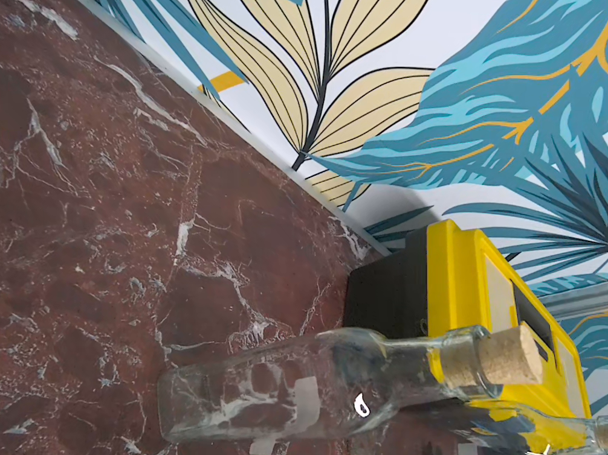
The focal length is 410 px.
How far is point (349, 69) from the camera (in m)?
0.459
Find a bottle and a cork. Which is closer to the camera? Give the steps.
Bottle: pixel (329, 384), depth: about 21.6 cm
Cork: pixel (510, 364), depth: about 16.6 cm
Compare the depths: 16.6 < 21.6
Closer to the camera: cork
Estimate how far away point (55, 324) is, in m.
0.302
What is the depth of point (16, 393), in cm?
27.5
